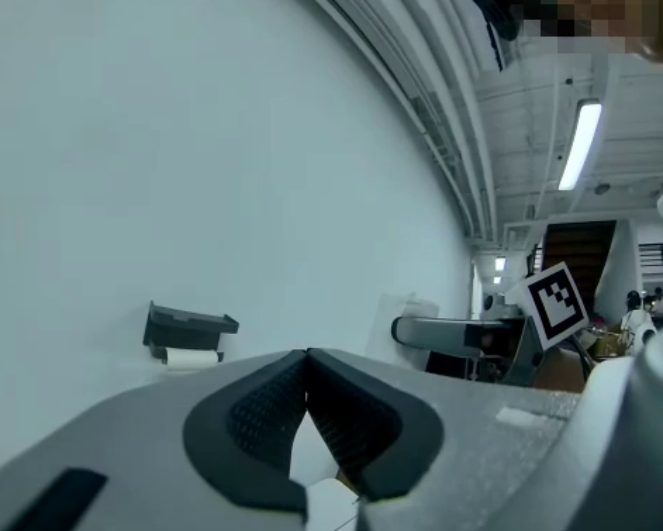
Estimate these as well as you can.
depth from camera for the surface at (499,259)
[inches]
Maybe 183.9 inches.
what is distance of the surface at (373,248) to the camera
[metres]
1.051 metres or so.
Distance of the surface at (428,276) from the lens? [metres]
It's 1.768 metres away.
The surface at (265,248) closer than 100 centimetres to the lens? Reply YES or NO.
YES
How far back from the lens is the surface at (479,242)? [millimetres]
Maybe 3898 millimetres.
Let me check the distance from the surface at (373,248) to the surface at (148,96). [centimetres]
Around 103.5 centimetres.
